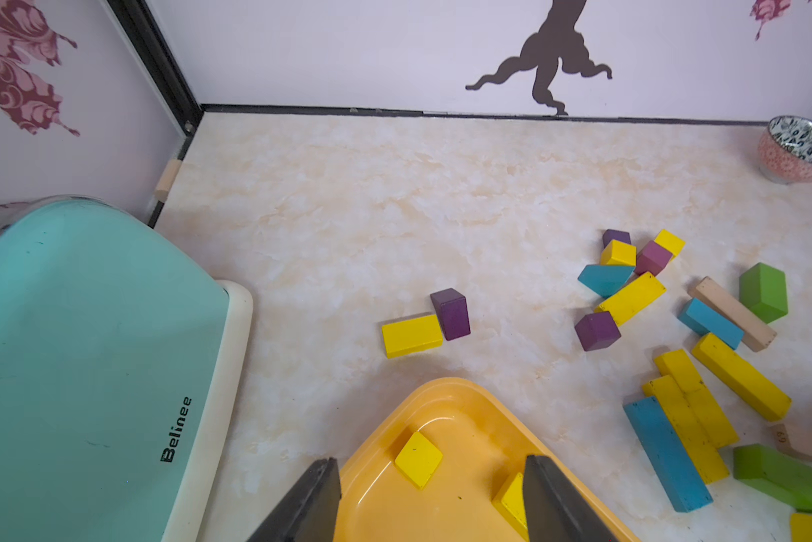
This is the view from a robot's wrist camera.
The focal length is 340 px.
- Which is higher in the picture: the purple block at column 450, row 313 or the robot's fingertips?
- In the picture, the purple block at column 450, row 313 appears higher than the robot's fingertips.
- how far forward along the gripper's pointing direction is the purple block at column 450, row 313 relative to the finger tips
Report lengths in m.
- Approx. 0.245 m.
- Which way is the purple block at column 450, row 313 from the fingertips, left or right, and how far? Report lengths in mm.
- Maybe 24 mm to the right.
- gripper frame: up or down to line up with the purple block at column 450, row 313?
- It's down.
